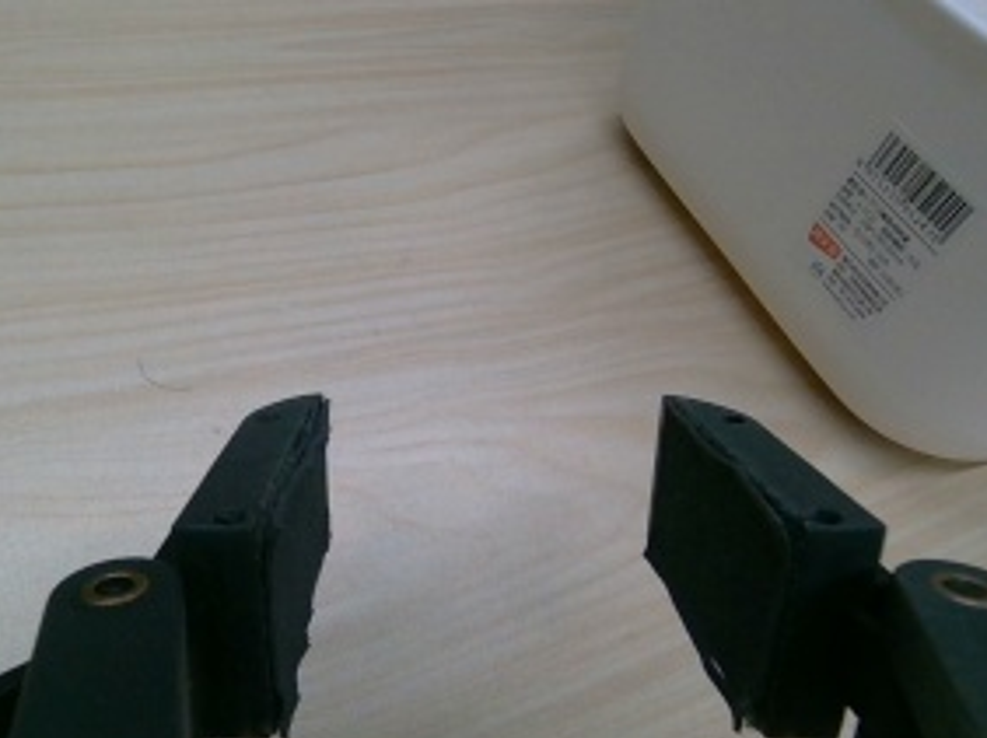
Is the sticker too broad to fit between fingers with a 0.05 meters opening? Yes or no? Answer: No
Holding the camera still, in which sideways direction must the sticker be moved to be centred in the image? Answer: Left
Which direction must the barcode label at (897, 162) be moved, horizontally, to be centred in the photograph? Answer: Left
